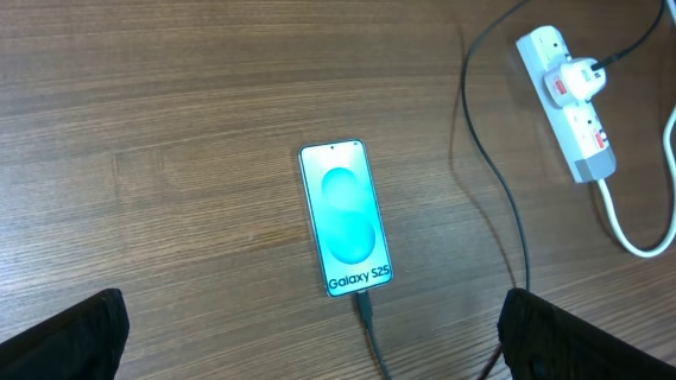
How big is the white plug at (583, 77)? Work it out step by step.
True span ≈ 6.6 cm
Opposite edges: (551, 92), (603, 69)
Span in pixels = √((603 − 551)² + (92 − 69)²) = 57 px
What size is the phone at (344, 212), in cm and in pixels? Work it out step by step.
True span ≈ 14.5 cm
Opposite edges: (328, 142), (361, 288)
Span in pixels = √((361 − 328)² + (288 − 142)²) = 150 px
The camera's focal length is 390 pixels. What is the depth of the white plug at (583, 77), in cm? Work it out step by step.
Depth = focal length × true span ÷ span in pixels = 390 × 6.6 ÷ 57 = 45.2 cm
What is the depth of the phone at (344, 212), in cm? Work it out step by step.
Depth = focal length × true span ÷ span in pixels = 390 × 14.5 ÷ 150 = 37.7 cm
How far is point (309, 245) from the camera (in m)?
0.368
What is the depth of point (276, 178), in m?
0.371
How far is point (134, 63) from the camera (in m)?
0.352
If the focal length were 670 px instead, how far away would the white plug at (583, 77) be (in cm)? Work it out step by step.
Depth = focal length × true span ÷ span in pixels = 670 × 6.6 ÷ 57 = 77.6 cm
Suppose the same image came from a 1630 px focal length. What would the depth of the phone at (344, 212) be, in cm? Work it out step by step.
Depth = focal length × true span ÷ span in pixels = 1630 × 14.5 ÷ 150 = 157.6 cm
